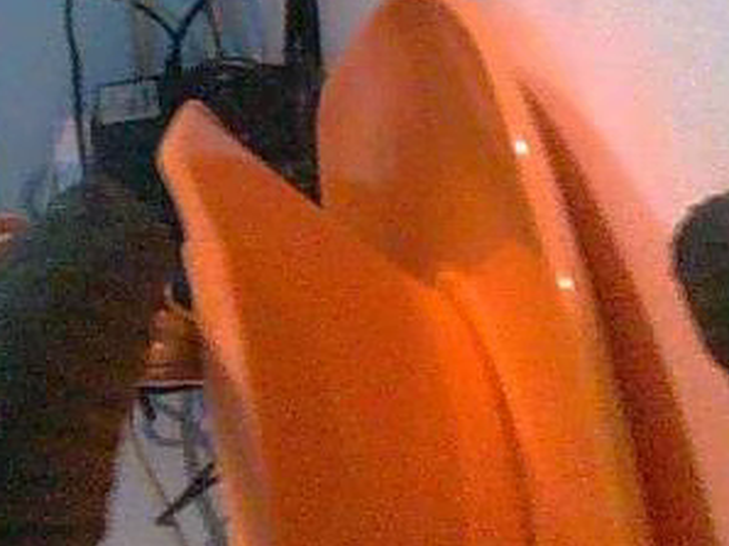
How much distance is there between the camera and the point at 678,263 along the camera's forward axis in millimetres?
110

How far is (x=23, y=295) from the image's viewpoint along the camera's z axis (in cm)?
8.2

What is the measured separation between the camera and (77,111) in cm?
61.7

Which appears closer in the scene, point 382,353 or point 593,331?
point 593,331

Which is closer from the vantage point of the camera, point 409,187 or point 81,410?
point 81,410

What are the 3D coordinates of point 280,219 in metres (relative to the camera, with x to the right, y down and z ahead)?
(-0.017, -0.011, 0.206)

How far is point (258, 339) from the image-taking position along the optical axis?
17.9 centimetres

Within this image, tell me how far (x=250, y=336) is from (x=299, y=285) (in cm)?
2.2

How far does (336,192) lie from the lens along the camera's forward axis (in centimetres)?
32.8

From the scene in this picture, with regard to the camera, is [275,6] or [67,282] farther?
[275,6]

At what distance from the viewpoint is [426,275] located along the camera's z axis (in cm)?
26.5

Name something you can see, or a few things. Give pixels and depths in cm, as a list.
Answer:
- orange bowl (409, 434): 20.2 cm

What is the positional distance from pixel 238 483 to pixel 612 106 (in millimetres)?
88

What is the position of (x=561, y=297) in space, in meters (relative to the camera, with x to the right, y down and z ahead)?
(0.028, 0.003, 0.142)

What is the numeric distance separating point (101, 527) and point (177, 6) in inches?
21.11

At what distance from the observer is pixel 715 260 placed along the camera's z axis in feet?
0.336

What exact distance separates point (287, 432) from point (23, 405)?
0.104 meters

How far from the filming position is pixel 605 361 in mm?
137
